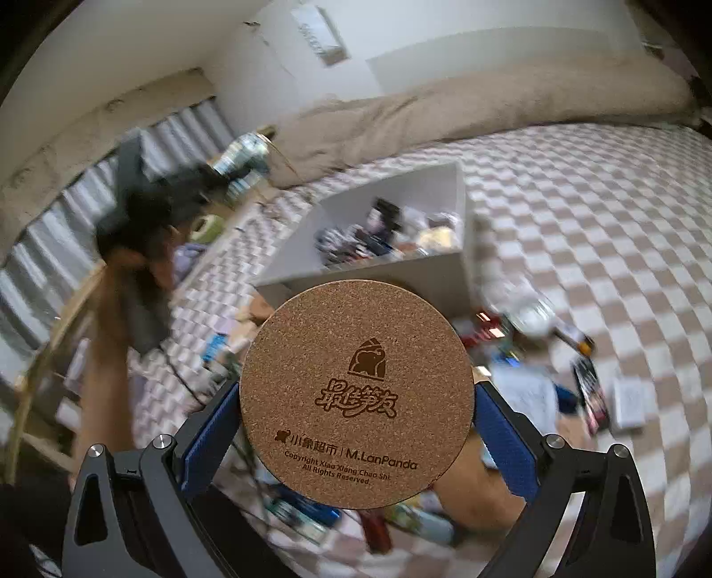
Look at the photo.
does the surface at x=187, y=266 sit further than 62 in away from the lens

no

Please report the distance between the lens and the surface at x=283, y=116.

42.4 in

distance from camera to the surface at x=573, y=307?

9.8 in

How far away from the viewer does the surface at x=198, y=433 sit?

2.8 in

Find the depth of the surface at x=211, y=348.

19.5 in

Let me know the depth of the surface at x=144, y=407.

18.6 in

